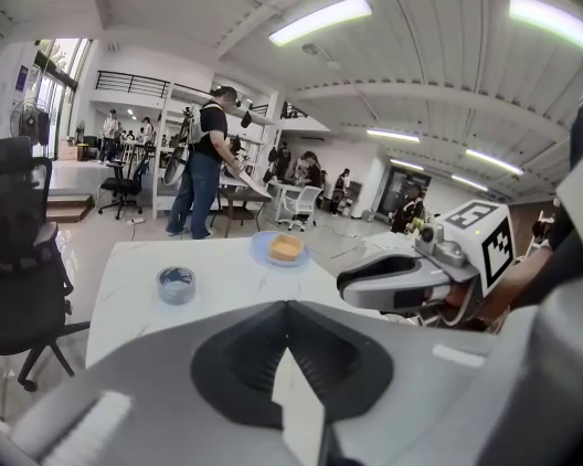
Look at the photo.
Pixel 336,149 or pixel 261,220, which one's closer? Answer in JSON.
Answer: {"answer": "pixel 261,220"}
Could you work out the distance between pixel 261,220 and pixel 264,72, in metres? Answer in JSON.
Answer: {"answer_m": 3.01}
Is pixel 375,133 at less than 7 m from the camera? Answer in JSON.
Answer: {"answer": true}
